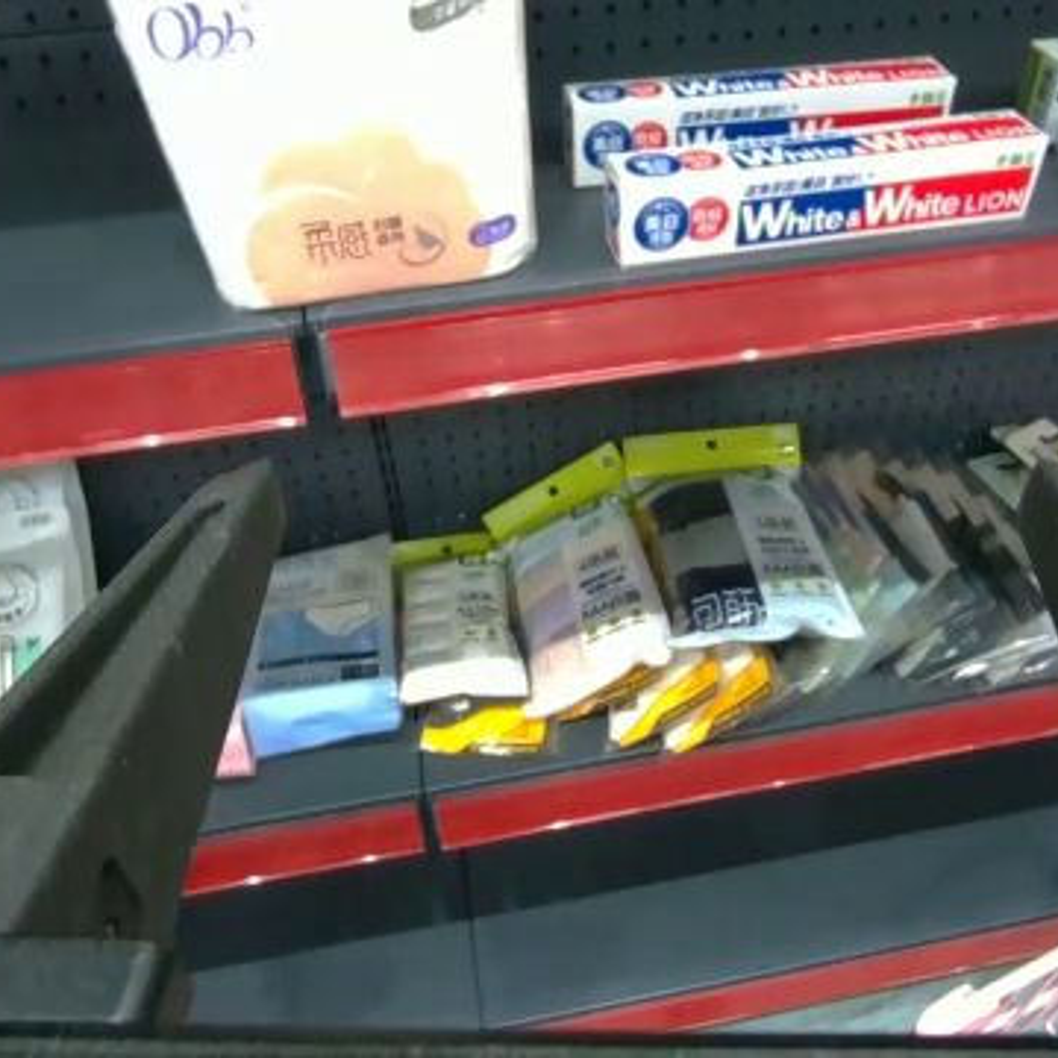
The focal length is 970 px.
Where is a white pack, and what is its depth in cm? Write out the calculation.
Position in the image: (459, 636)
Edges: (403, 633), (508, 626)
Apparent size = sqrt((508 - 403)**2 + (633 - 626)**2) = 105 px
Physical size ~ 8.7 cm
Depth = focal length * physical size / apparent size = 970 * 8.7 / 105 = 80.4 cm
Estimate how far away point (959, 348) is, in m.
0.898
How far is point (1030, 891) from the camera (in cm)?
104.4
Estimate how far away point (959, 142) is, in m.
0.452
